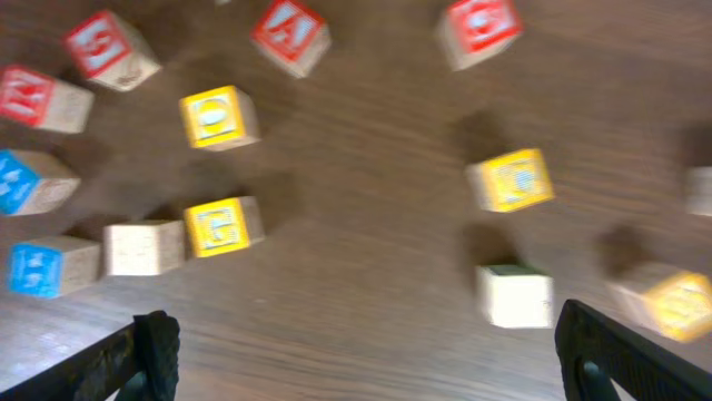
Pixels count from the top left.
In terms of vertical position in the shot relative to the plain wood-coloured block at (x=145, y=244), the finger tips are further down.
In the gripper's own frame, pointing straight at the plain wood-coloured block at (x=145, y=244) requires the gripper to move down.
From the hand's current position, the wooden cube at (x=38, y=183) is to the left.
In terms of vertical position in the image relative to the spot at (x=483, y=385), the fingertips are further up.
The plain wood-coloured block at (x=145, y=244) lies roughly 17.6 cm from the fingertips.
